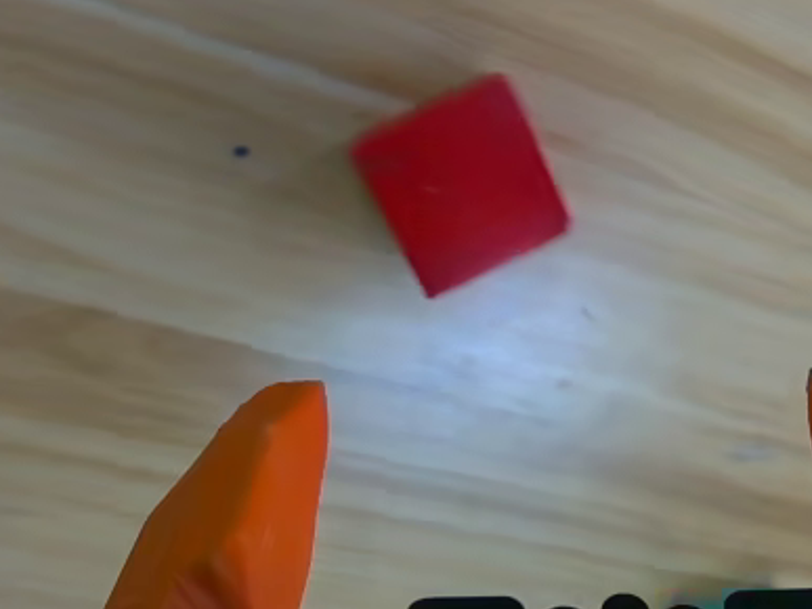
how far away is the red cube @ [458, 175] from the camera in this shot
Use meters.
0.192 meters

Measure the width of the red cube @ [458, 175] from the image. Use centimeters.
3.9 centimeters

